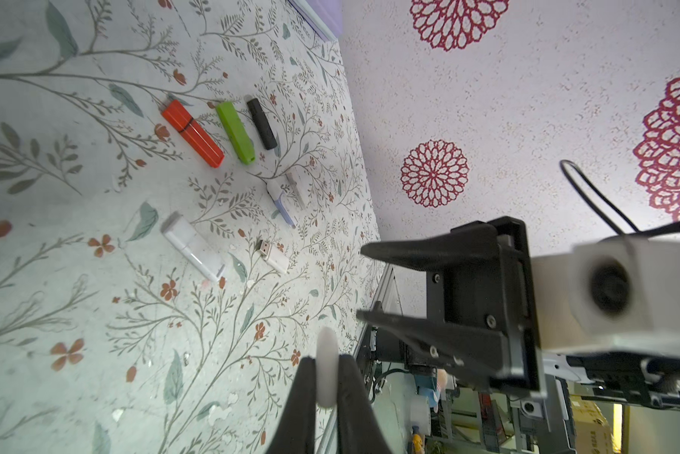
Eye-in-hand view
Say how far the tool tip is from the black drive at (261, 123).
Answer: ~9.9 inches
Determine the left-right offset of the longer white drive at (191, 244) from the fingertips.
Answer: Left by 4.1 inches
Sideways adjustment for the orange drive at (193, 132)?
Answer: Left by 4.3 inches
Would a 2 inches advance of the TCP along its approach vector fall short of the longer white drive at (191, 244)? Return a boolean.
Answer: True
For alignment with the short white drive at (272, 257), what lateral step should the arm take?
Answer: Left by 2.5 inches
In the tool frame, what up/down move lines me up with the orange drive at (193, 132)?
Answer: Up by 2.3 inches
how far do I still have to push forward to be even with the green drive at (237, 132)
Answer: ~7.6 inches
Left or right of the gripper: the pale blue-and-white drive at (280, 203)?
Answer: Left
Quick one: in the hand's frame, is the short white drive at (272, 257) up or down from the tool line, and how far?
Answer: Down by 2.5 inches
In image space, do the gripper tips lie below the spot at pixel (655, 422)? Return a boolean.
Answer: False
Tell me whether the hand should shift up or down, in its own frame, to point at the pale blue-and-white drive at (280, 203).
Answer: Down
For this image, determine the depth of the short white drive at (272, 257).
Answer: ~10.7 inches
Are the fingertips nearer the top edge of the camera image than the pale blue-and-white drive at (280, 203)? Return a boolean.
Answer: False
